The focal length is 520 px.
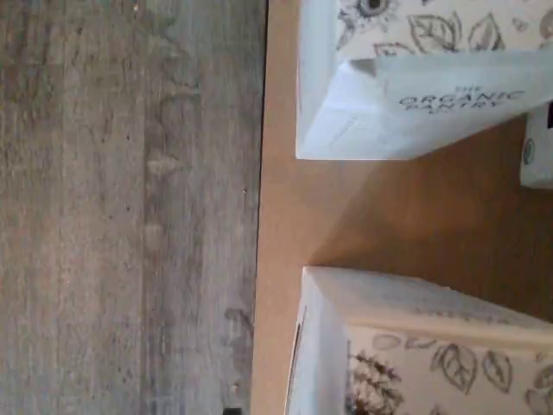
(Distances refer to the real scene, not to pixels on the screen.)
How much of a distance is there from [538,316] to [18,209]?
1.092ft

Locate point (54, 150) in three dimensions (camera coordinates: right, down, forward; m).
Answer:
(-0.156, -0.045, 0.355)

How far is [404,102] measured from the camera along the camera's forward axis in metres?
0.129

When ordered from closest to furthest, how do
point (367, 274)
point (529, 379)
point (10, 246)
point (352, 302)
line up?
point (529, 379)
point (352, 302)
point (367, 274)
point (10, 246)

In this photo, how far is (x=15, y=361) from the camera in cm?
35.4

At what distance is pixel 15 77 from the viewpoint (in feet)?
1.162

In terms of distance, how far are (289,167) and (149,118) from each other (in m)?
0.122

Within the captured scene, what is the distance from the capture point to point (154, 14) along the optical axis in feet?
1.180

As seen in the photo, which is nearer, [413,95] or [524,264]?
[413,95]

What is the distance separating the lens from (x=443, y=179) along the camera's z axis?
11.61 inches

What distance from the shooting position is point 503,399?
106 millimetres

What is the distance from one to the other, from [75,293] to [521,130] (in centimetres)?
29.8

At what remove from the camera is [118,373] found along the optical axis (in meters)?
0.357

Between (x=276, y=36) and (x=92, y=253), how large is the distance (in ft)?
0.619

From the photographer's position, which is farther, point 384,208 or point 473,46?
point 384,208

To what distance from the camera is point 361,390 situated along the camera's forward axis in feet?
0.355

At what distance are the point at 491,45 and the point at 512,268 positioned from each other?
0.216 meters

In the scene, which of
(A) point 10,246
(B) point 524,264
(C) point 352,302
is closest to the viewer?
(C) point 352,302

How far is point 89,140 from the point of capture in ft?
1.170

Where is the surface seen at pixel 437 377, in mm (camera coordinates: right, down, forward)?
(31, 33, 106)

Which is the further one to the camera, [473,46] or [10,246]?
[10,246]

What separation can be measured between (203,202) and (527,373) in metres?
0.279

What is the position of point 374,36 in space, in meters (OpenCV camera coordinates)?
(0.019, -0.038, 0.110)
